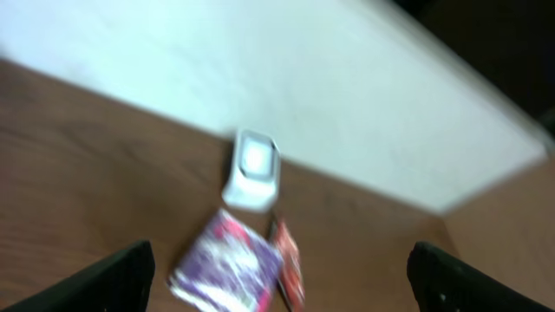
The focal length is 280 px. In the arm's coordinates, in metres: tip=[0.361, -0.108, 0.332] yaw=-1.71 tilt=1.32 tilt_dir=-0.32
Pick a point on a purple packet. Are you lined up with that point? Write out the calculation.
Purple packet: pixel (226, 272)
Where the gripper would land if lowered straight down: below the picture
Error right in the picture ~ 0.098 m
Error up in the picture ~ 0.117 m
Picture right, in the arm's axes = (cos(yaw), sin(yaw)) = (cos(-1.71), sin(-1.71)) = (-0.139, -0.990)
Picture up, in the arm's axes = (-sin(yaw), cos(yaw)) = (0.990, -0.139)
Move = error right * picture right + error up * picture up = 0.098 * (-0.139, -0.990) + 0.117 * (0.990, -0.139) = (0.102, -0.113) m
New position = tip + move = (0.361, -0.108) + (0.102, -0.113) = (0.463, -0.221) m
Length of the move = sqrt(0.102**2 + (-0.113)**2) = 0.152 m
Lined up (within 0.02 m)? 0.152 >= 0.02, so no
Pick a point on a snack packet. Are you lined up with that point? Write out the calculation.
Snack packet: pixel (291, 286)
Where the gripper would land if lowered straight down: below the picture
Error right in the picture ~ 0.223 m
Error up in the picture ~ 0.134 m
Picture right, in the arm's axes = (cos(yaw), sin(yaw)) = (cos(-1.71), sin(-1.71)) = (-0.139, -0.990)
Picture up, in the arm's axes = (-sin(yaw), cos(yaw)) = (0.990, -0.139)
Move = error right * picture right + error up * picture up = 0.223 * (-0.139, -0.990) + 0.134 * (0.990, -0.139) = (0.102, -0.239) m
New position = tip + move = (0.361, -0.108) + (0.102, -0.239) = (0.463, -0.347) m
Length of the move = sqrt(0.102**2 + (-0.239)**2) = 0.260 m
Lined up (within 0.02 m)? 0.260 >= 0.02, so no
